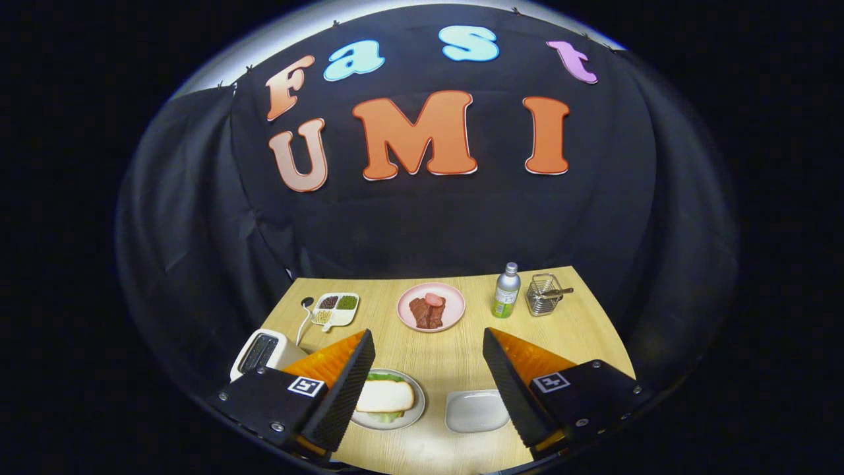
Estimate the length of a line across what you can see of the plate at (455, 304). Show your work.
True size ≈ 20.7 cm
Opposite edges: (397, 307), (464, 307)
Apparent size = 464 - 397 = 67 px
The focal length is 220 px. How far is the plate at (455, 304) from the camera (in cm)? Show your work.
Depth = focal length · true size / apparent size = 220 · 20.7 / 67 = 68.0 cm
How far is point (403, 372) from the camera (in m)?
0.438
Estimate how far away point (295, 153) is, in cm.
64.9
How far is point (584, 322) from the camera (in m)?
0.488
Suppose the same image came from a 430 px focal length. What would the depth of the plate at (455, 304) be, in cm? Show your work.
Depth = focal length · true size / apparent size = 430 · 20.7 / 67 = 132.9 cm
